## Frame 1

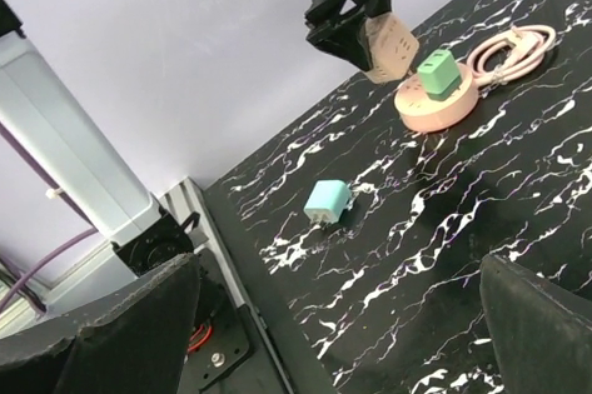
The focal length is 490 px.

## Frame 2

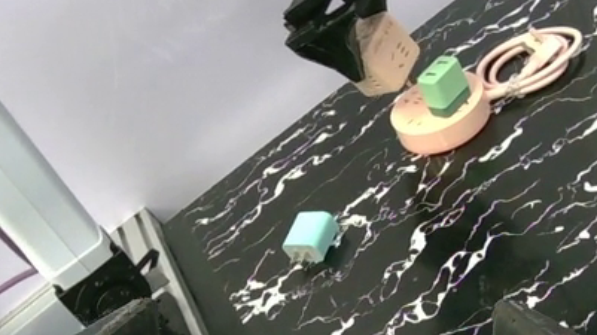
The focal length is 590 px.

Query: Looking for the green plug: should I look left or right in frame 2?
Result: right
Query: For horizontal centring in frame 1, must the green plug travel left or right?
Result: left
